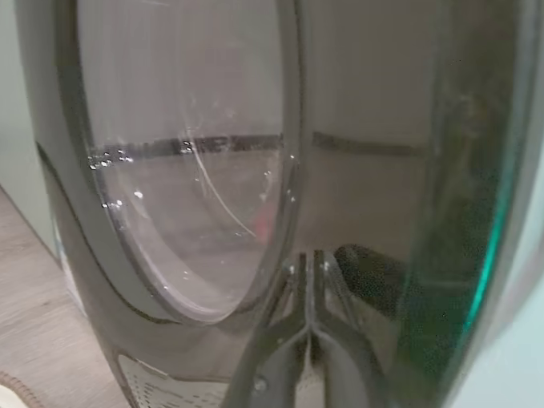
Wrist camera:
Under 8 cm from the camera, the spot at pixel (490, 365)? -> no
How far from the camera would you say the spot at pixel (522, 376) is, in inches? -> 6.4 in
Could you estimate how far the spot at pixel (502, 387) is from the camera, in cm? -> 17.1 cm
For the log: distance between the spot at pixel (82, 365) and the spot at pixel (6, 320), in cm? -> 16.0 cm
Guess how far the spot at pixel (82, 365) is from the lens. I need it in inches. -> 24.9 in
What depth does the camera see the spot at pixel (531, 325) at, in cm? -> 15.4 cm
